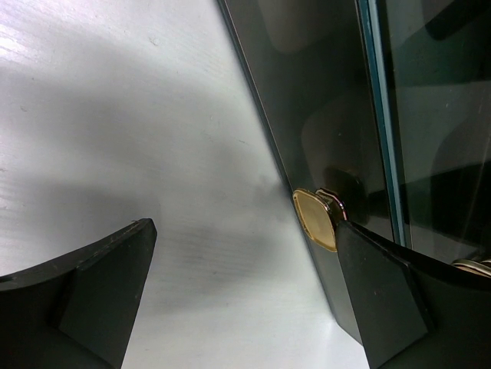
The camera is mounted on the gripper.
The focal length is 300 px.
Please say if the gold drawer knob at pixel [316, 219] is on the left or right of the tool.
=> right
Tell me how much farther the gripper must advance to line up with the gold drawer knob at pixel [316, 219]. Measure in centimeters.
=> 0.9
